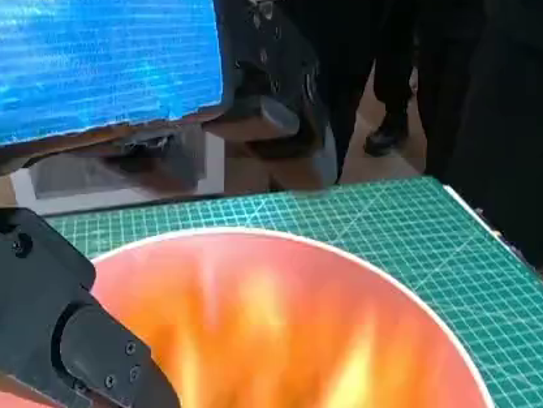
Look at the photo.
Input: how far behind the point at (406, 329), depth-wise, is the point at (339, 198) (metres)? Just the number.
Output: 0.246
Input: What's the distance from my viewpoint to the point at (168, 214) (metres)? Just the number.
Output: 0.444
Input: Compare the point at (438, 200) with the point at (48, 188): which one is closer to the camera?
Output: point at (438, 200)
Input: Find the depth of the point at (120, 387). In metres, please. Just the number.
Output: 0.110
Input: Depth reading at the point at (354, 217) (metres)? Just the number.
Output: 0.461
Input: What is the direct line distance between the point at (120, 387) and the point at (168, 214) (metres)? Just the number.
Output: 0.341
